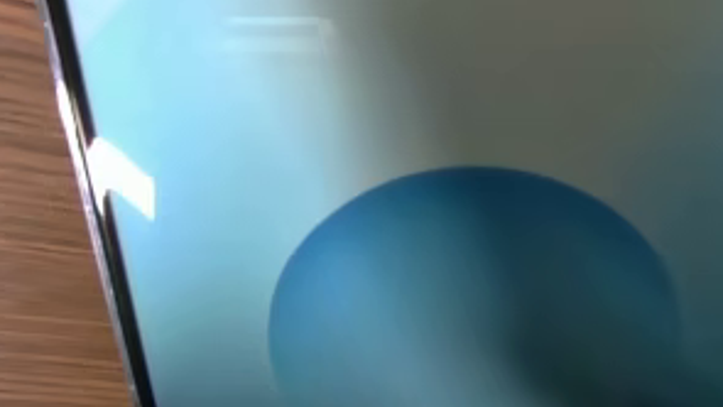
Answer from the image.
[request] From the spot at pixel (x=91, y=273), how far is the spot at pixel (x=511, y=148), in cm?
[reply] 9.5
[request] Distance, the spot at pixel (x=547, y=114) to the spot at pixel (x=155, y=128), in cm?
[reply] 3.3
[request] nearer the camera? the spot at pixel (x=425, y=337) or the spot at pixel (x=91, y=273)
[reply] spot at pixel (x=425, y=337)
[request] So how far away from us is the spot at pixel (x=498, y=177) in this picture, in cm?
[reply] 6.8
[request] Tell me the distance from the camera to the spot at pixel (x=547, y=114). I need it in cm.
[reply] 6.5
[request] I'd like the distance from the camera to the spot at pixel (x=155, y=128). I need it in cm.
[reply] 7.0
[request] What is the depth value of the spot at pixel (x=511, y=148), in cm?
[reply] 6.7
